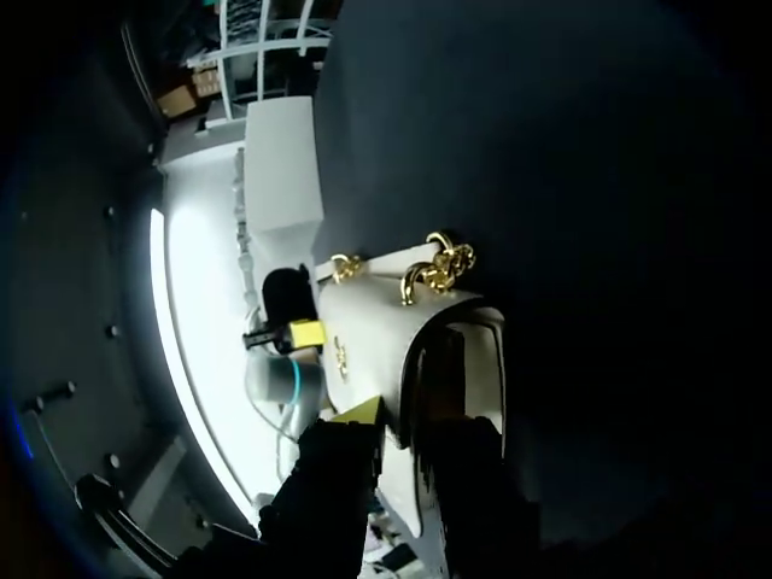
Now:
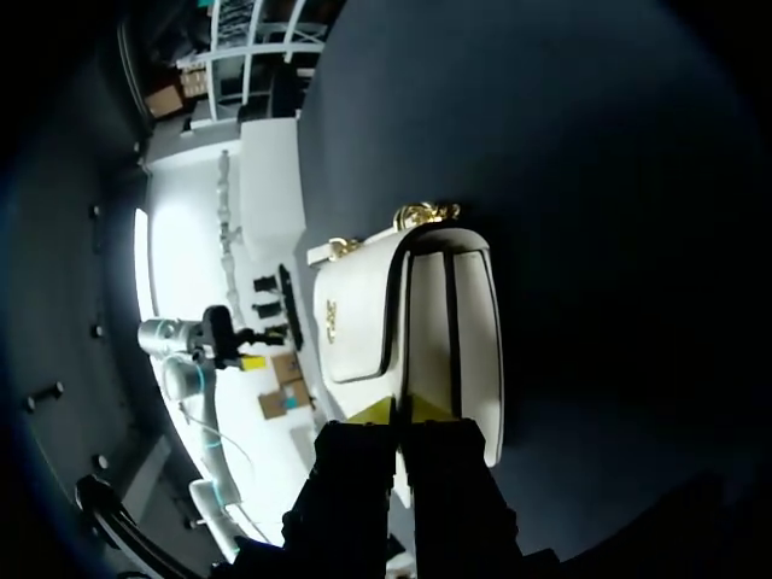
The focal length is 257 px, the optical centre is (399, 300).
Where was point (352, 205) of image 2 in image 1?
[389, 178]
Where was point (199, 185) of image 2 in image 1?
[215, 184]
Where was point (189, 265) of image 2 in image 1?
[207, 265]
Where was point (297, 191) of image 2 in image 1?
[313, 178]
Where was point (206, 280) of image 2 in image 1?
[224, 280]
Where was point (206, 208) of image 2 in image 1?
[223, 207]
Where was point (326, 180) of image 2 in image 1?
[348, 154]
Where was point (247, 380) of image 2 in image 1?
hidden
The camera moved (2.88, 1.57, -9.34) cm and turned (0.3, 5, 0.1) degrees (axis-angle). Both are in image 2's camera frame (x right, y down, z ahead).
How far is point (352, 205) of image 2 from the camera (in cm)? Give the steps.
Same point in image 1: (389, 178)
Lens distortion: too large to triangulate
Depth ≈ 26.8 cm
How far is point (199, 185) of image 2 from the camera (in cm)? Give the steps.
Same point in image 1: (215, 184)
Lens distortion: too large to triangulate
Depth ≈ 202.5 cm
